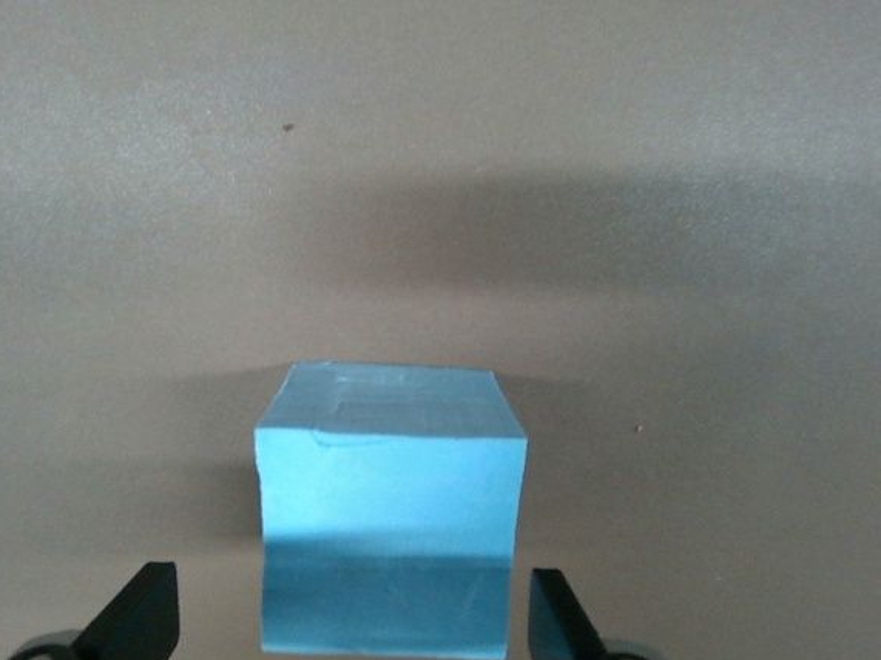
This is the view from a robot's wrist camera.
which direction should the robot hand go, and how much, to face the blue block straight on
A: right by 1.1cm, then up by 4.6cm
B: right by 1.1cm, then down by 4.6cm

A

